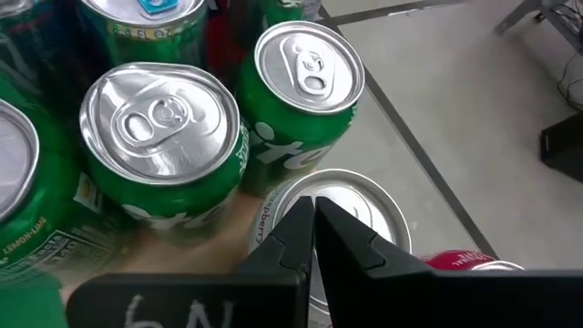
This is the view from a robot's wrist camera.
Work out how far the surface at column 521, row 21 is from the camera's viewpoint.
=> 226.4 cm
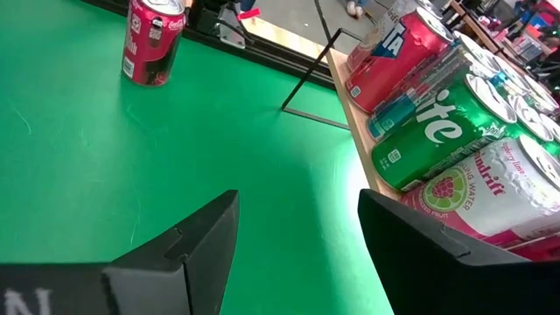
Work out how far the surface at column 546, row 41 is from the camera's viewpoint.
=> 291.3 cm
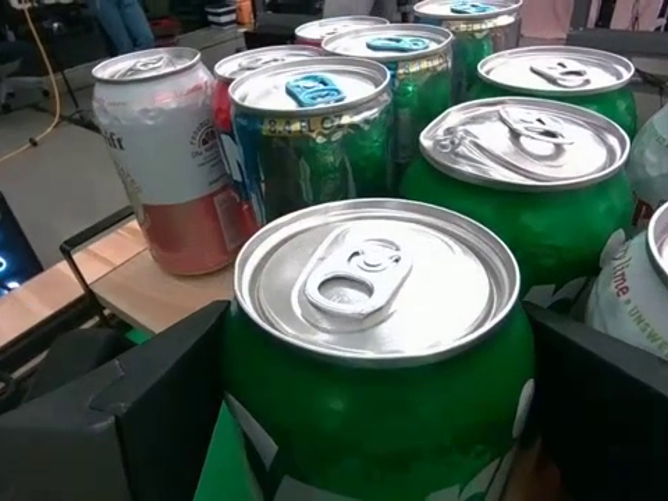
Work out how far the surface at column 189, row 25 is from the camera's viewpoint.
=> 463.3 cm
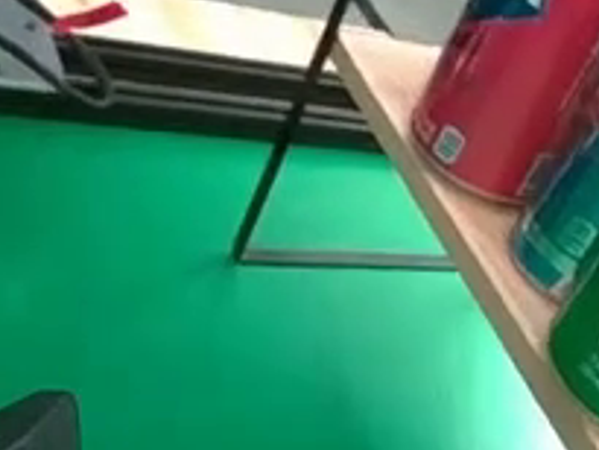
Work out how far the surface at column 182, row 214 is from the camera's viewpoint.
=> 54.3 cm
